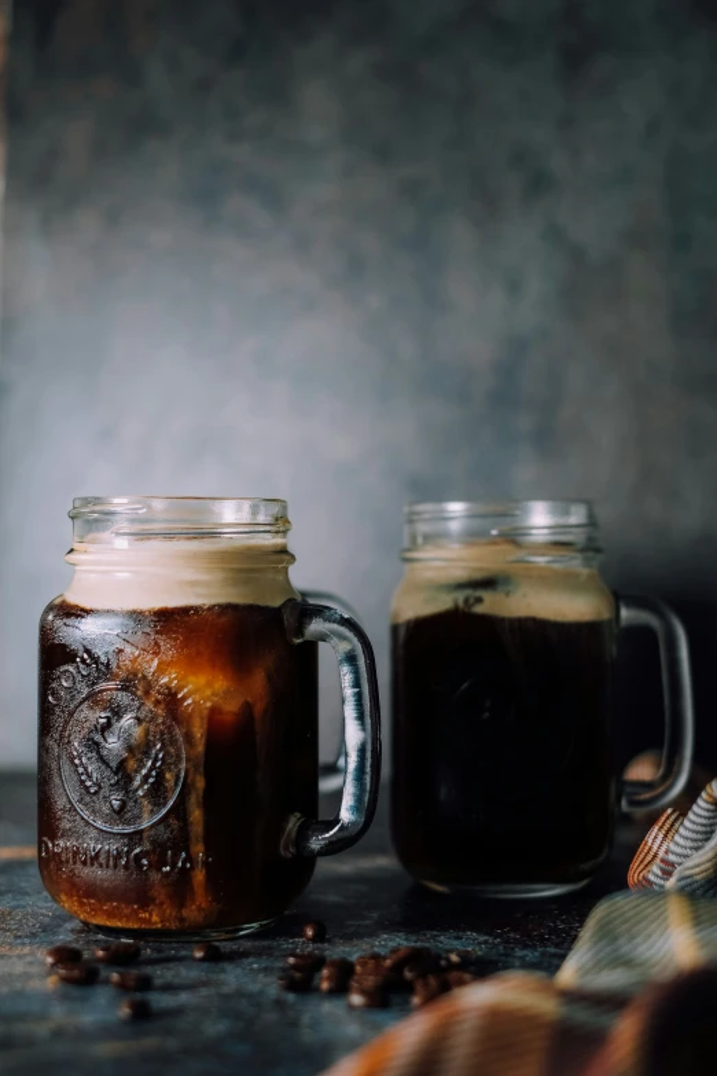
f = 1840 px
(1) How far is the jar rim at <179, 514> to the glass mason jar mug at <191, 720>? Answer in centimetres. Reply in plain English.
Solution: About 6.5 cm, straight-line.
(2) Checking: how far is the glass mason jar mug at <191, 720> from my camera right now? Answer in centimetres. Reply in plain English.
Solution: About 55.5 cm.
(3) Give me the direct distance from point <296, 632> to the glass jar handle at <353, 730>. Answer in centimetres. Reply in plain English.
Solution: They're about 3.6 cm apart.
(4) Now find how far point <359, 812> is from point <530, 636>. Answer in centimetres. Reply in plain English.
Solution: Around 8.9 cm.
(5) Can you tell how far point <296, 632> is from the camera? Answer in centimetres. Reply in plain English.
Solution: Its depth is about 58.0 cm.
